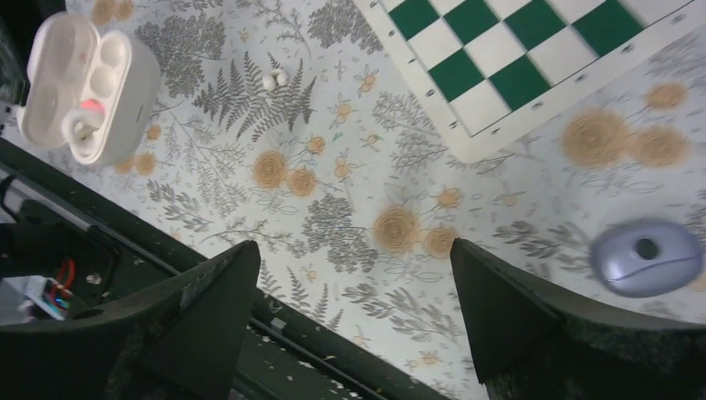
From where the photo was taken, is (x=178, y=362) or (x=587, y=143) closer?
(x=178, y=362)

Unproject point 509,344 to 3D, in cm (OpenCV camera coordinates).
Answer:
(3.8, 3.5, 8.9)

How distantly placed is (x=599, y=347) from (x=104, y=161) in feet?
0.684

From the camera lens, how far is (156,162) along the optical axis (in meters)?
0.426

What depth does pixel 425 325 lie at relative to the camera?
305 millimetres

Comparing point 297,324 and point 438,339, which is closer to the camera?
point 438,339

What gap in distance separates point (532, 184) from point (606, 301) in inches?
3.98

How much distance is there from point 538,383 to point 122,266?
1.562 ft

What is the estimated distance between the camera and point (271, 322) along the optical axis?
0.360 metres

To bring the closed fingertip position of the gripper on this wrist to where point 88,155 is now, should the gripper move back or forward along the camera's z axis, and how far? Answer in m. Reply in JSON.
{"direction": "forward", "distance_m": 0.026}

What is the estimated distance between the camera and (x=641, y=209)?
26.2cm

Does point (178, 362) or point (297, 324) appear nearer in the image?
point (178, 362)

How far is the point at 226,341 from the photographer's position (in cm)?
10.9

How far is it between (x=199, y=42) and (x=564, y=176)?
0.413 meters

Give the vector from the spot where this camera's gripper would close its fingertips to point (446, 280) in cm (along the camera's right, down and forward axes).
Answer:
(7.7, 4.6, 15.4)

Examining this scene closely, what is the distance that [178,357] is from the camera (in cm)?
8.1

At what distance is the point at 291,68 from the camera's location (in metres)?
0.376

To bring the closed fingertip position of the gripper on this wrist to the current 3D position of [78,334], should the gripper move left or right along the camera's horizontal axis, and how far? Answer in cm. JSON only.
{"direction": "left", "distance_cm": 4.1}

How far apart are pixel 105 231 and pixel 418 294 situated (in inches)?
15.58

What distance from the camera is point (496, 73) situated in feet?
1.003

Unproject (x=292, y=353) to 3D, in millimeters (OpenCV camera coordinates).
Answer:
(-61, 144, 345)

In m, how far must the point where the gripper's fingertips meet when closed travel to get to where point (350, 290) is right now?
0.191

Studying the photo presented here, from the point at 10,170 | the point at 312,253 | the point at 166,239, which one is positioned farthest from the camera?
the point at 10,170

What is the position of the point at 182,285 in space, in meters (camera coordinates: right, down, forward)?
(-0.046, 0.021, 0.095)

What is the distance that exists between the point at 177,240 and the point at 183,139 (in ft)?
0.382

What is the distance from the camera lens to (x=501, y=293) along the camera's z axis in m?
0.094

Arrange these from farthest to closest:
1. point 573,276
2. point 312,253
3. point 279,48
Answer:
point 279,48 > point 312,253 > point 573,276
